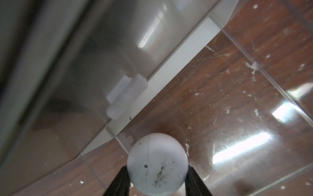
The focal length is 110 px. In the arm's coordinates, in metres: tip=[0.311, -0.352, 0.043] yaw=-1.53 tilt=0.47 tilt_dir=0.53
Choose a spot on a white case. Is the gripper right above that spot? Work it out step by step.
White case: pixel (157, 163)
Spot straight below the gripper: (156, 167)
Offset right in the image: about 0.003 m
Offset up in the image: about 0.012 m
Image right, in the arm's axes = (cos(yaw), sin(yaw)) = (cos(-1.53), sin(-1.53)) = (0.041, -0.999)
Image up, in the arm's axes = (-sin(yaw), cos(yaw)) = (0.999, 0.041)
Move = offset right * image right + offset up * image up = 0.003 * (0.041, -0.999) + 0.012 * (0.999, 0.041) = (0.012, -0.003) m
Goal = tip + move = (0.311, -0.352) + (0.012, -0.003) = (0.323, -0.355) m
Distance to move = sqrt(0.012^2 + (-0.003)^2) = 0.012 m
Lined up (within 0.02 m)? 0.012 < 0.02, so yes
